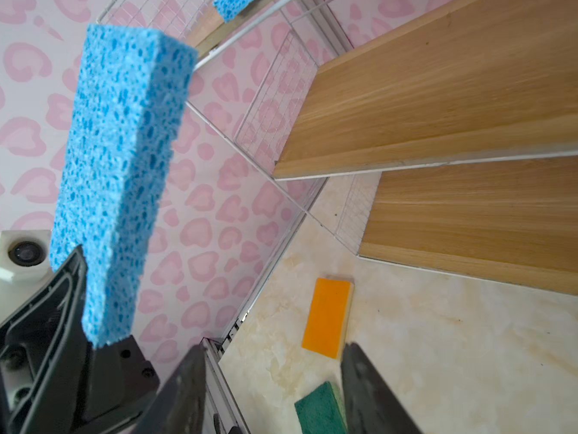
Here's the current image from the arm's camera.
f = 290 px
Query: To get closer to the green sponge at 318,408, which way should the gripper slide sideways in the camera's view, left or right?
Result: right
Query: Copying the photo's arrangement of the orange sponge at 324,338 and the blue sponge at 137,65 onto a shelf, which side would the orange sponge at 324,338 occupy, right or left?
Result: right
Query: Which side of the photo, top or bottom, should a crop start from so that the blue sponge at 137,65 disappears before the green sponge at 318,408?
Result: top
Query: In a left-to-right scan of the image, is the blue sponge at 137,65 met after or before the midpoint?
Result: before
